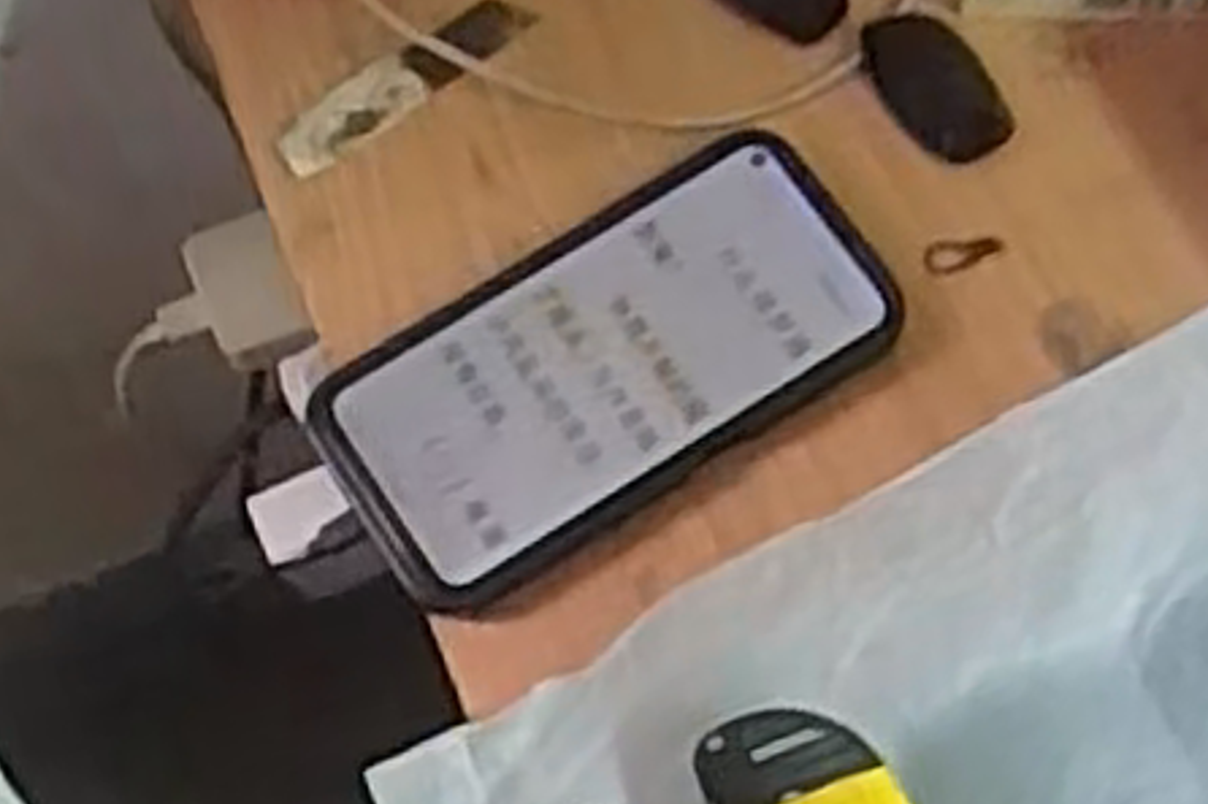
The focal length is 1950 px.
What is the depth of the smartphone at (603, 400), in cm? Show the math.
Edges: (362, 525), (852, 220)
True size across the view: about 16.6 cm
Size in the image = sqrt((852 - 362)^2 + (525 - 220)^2) = 577 px
Distance = focal length * true size / size in the image = 1950 * 16.6 / 577 = 56.1 cm
